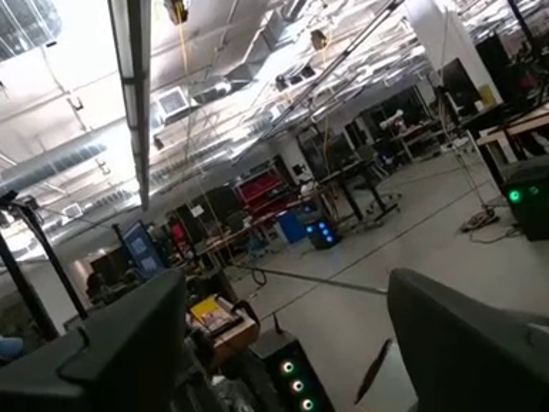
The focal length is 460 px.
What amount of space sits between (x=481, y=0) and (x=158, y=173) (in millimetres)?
3812

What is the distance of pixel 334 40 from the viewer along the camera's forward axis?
5.293 m

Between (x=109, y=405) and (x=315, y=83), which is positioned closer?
(x=109, y=405)

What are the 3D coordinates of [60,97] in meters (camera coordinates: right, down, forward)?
(-1.864, -0.945, 3.932)

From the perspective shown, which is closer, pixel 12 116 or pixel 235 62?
pixel 12 116

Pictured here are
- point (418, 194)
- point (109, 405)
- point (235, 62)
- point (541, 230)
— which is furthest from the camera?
point (418, 194)

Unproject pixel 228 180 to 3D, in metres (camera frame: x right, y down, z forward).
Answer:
(-0.547, -0.306, 5.495)

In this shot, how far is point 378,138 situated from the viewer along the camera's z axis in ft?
18.344

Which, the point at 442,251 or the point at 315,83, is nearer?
the point at 442,251

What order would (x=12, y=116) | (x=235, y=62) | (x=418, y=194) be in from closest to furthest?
(x=12, y=116), (x=235, y=62), (x=418, y=194)

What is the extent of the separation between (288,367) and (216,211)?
3.180 metres

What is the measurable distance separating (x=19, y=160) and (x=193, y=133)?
1843 millimetres

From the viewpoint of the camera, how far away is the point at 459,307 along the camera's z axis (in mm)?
83

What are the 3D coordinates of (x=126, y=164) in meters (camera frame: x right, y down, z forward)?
(-1.641, -0.458, 5.039)

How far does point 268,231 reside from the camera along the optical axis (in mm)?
5700

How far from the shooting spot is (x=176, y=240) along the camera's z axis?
5297mm

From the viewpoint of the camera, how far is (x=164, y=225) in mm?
5278

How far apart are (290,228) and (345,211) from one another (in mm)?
740

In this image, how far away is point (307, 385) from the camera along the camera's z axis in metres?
2.504

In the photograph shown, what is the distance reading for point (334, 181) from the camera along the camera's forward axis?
223.80 inches

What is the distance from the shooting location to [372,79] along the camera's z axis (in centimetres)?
554.1

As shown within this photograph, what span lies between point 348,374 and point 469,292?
3.276 ft

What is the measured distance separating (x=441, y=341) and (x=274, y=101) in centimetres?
545.9
